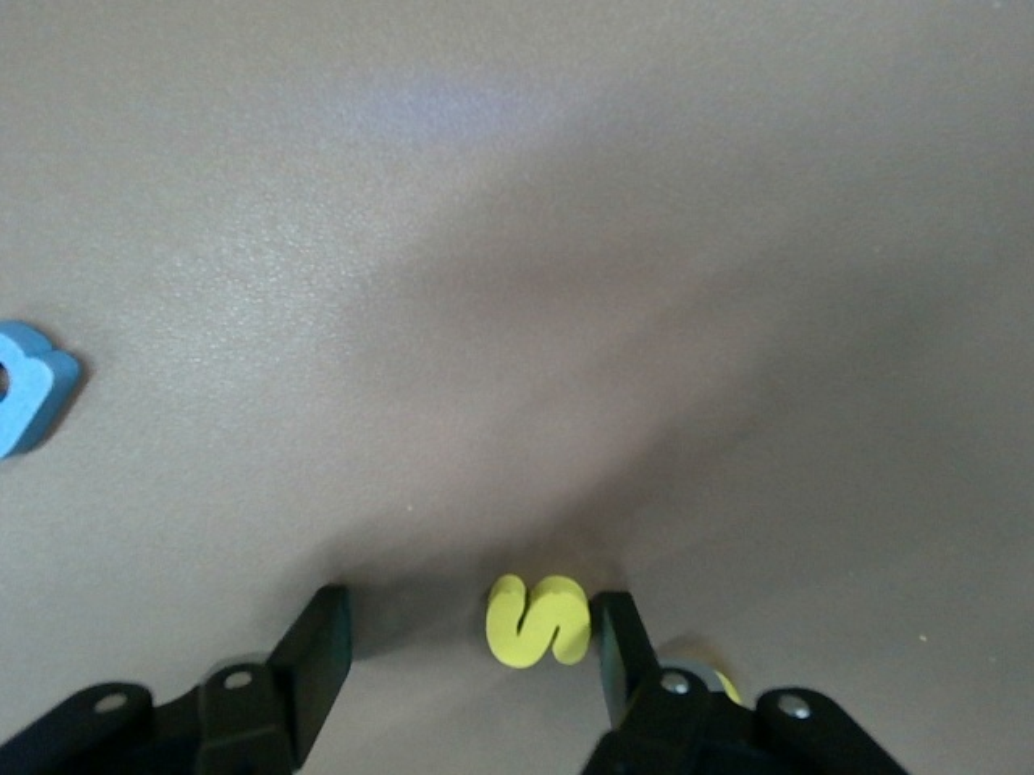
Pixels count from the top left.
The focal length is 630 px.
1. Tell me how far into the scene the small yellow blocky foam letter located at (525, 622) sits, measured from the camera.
14.3 cm, roughly.
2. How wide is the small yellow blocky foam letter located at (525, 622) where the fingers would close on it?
Looks like 2.4 cm.
